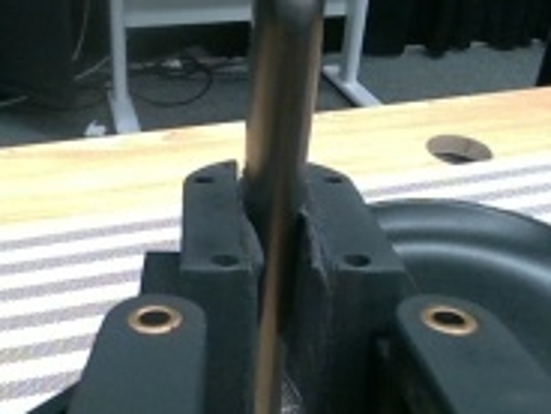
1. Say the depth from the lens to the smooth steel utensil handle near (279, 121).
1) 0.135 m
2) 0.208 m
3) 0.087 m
3)
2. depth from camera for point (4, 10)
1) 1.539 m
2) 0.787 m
1)
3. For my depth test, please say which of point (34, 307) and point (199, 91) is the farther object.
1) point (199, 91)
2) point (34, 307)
1)
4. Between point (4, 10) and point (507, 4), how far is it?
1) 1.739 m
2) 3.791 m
1)
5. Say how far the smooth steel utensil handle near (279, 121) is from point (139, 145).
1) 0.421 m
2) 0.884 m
1)
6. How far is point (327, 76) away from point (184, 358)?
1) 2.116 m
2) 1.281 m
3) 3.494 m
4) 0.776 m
1)
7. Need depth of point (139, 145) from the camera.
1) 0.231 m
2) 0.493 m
2)
